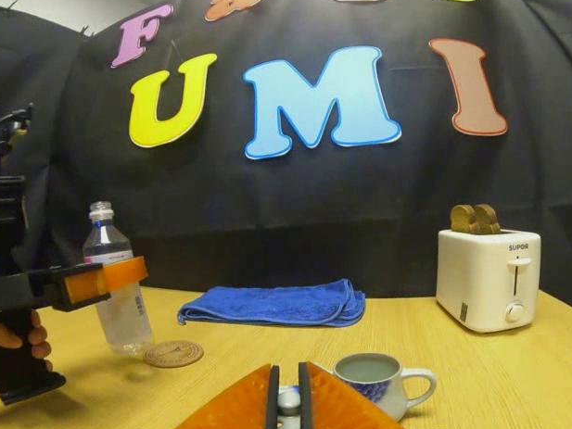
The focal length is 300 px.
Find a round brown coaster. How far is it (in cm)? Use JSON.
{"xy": [173, 352], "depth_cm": 38.7}
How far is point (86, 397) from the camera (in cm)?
24.4
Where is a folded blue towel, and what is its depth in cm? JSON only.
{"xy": [274, 304], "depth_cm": 56.7}
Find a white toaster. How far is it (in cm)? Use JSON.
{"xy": [488, 280], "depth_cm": 34.7}
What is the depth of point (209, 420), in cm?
8.6
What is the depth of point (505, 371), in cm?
24.6
